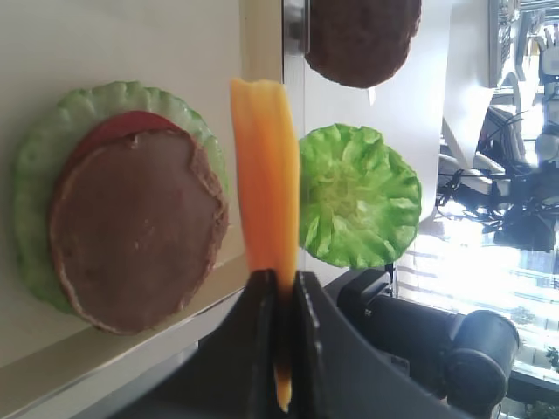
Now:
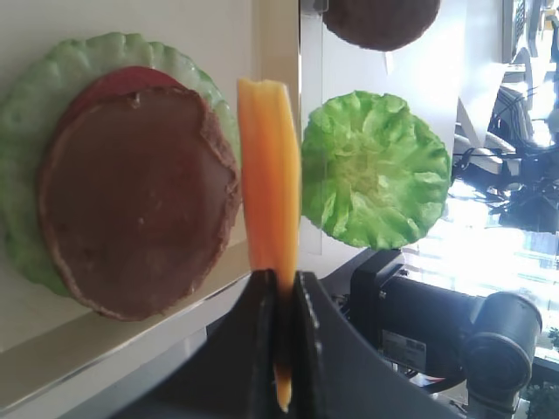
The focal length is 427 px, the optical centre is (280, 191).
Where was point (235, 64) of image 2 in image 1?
[224, 101]
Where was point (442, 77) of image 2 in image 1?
[425, 104]
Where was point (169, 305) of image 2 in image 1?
[160, 319]
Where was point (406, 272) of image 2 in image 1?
[391, 291]
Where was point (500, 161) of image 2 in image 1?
[490, 182]
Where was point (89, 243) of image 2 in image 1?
[91, 265]
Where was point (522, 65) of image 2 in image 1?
[511, 88]
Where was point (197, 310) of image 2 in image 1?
[187, 325]
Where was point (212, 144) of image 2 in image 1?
[201, 177]
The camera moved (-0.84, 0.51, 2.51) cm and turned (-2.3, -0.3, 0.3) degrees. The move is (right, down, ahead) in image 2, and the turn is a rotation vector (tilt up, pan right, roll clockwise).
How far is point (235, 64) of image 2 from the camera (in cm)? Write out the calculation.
Same point in image 1: (224, 101)
Lens distortion: small
With the camera's turn undone = (224, 101) rotated by (2.3, 0.3, -0.3) degrees = (225, 83)
Shift in y = 83 - 64 = 19 px
Pixels from centre = 83 - 191 = -108 px
Depth = (focal length * move down - pixels from centre * move ahead) / shift = (427 * 0.51 - (-108) * 2.51) / 19 = (217.77 - (-271.08)) / 19 = 488.85 / 19 = 25.7 cm
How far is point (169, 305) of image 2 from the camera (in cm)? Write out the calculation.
Same point in image 1: (160, 319)
Lens distortion: small
With the camera's turn undone = (160, 319) rotated by (2.3, 0.3, -0.3) degrees = (164, 301)
Shift in x = 164 - 169 = -5 px, too small to triangulate
Depth by eye ≈ 18.0 cm
